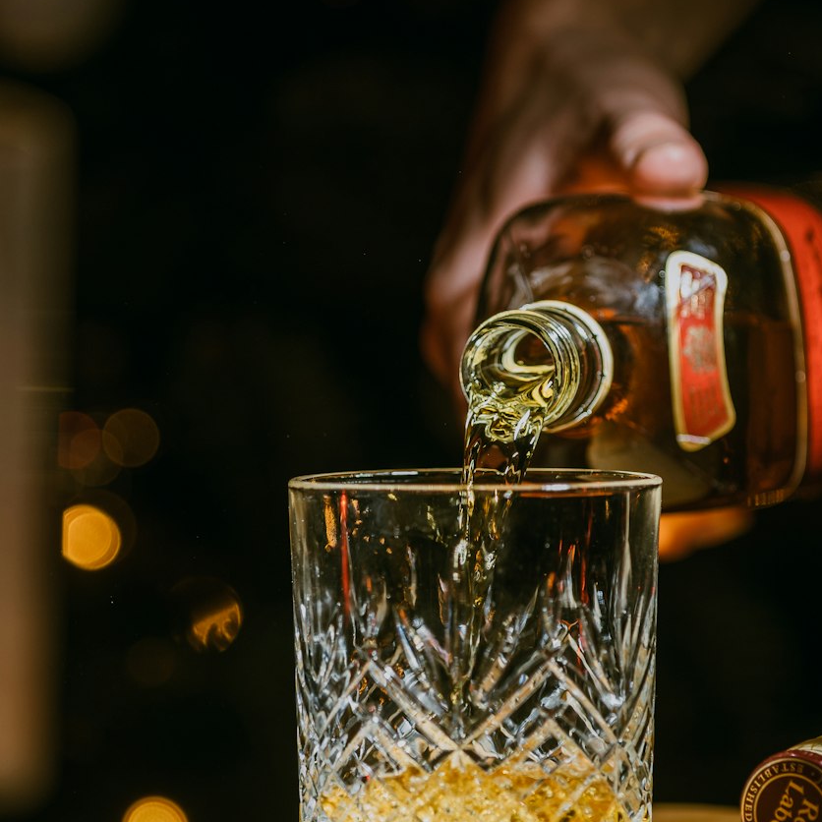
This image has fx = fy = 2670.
the glass rim at (459,484) max extent (inches)	3
deeper object, the crystal tumbler at (475,675) vs the whisky bottle at (732,336)	whisky bottle
